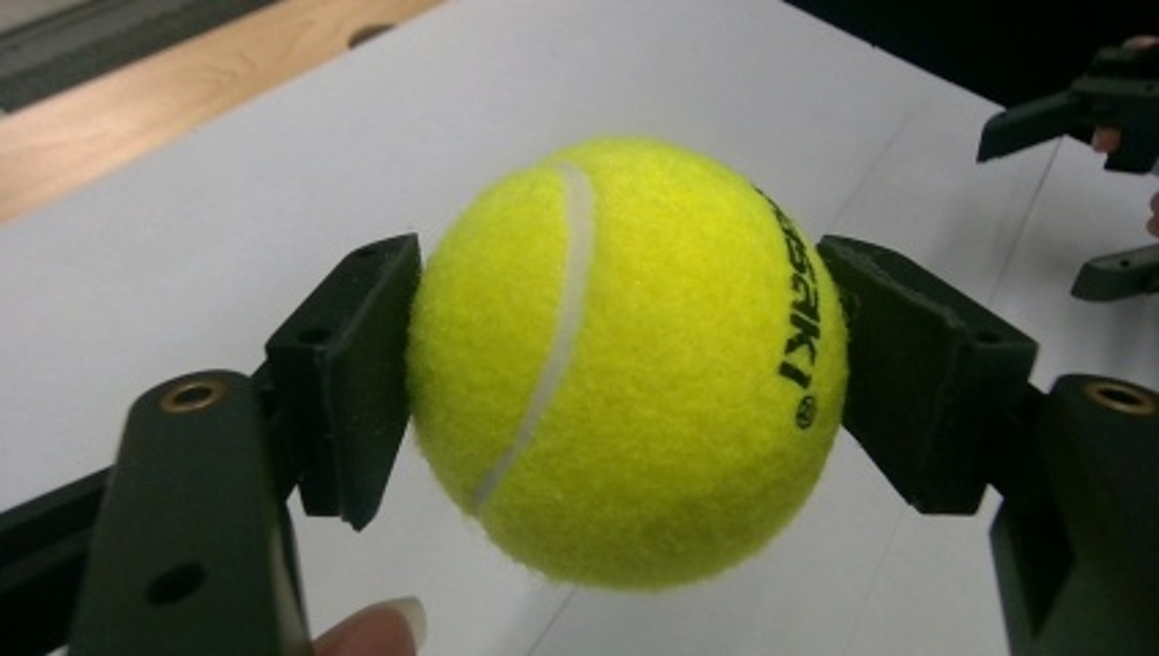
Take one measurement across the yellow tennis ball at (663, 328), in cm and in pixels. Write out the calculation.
Physical size ≈ 5.0 cm
Edge pixels: (477, 516), (780, 212)
Apparent size = √((780 - 477)² + (516 - 212)²) = 429 px
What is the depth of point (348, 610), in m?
0.202
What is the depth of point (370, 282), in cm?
8.3
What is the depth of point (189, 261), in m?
0.269
